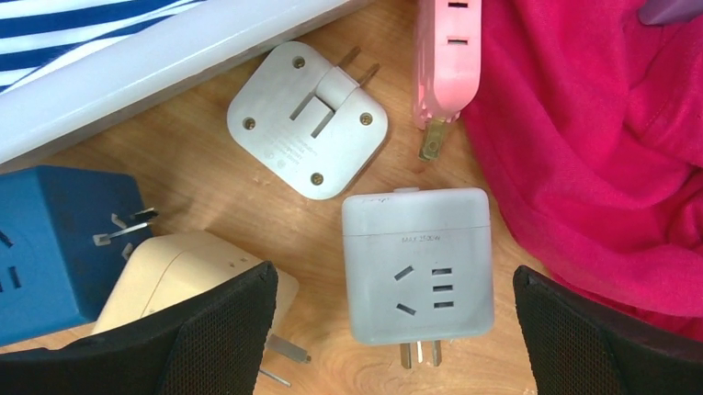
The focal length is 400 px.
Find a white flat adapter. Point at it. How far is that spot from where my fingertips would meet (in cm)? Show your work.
Where the fingertips would meet: at (392, 274), depth ≈ 14.9 cm
White flat adapter: at (309, 119), depth ≈ 18.3 cm
Forward = object depth - fingertip depth = 18.3 - 14.9 = 3.4 cm
Right of the fingertips ≈ -3.9 cm
Down from the fingertips ≈ -6.7 cm
Distance = sqrt(forward^2 + right^2 + down^2) = sqrt(3.4^2 + (-3.9)^2 + (-6.7)^2) = 8.5 cm
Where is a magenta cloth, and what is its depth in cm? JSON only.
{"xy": [624, 155], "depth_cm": 18.7}
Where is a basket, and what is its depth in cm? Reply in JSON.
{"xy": [173, 64], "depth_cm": 9.4}
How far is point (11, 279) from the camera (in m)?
0.138
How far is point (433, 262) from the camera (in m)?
0.147
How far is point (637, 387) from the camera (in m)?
0.072
